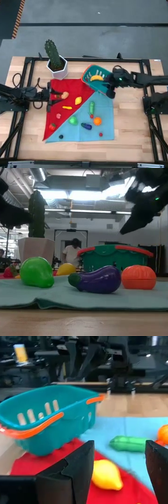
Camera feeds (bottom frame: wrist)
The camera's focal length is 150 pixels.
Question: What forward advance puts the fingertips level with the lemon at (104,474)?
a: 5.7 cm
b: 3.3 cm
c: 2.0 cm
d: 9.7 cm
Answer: d

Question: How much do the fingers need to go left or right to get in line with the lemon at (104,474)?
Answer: Left by 1.4 cm.

